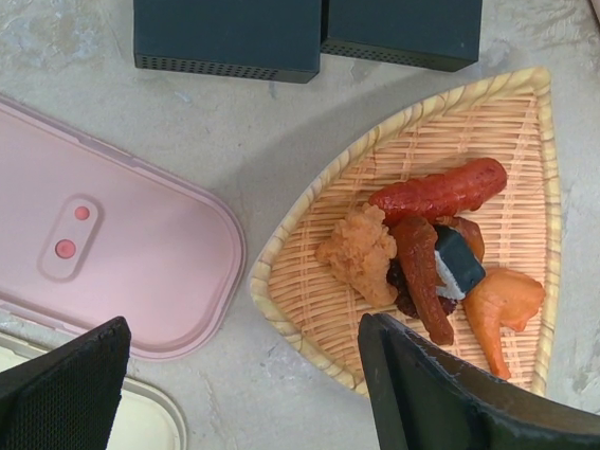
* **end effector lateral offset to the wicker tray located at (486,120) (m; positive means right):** 0.138
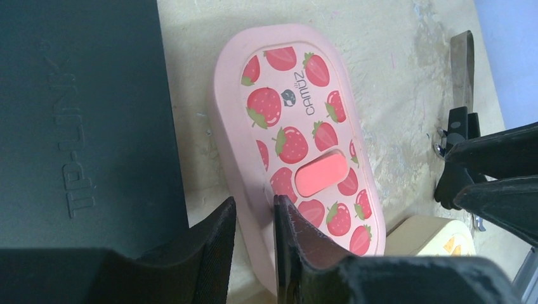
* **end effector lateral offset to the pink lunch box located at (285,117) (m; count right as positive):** 0.015
